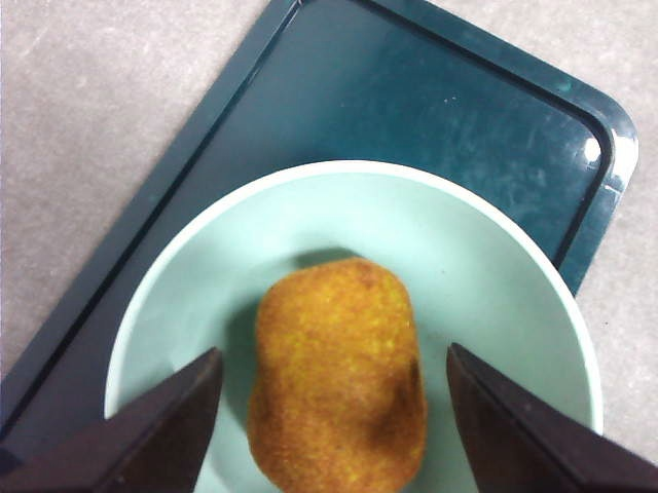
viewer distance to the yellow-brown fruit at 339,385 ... 12.6 cm.
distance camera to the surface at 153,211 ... 18.0 cm.
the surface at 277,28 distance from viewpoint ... 19.9 cm.
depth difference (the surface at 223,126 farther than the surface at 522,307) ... 5.6 cm.
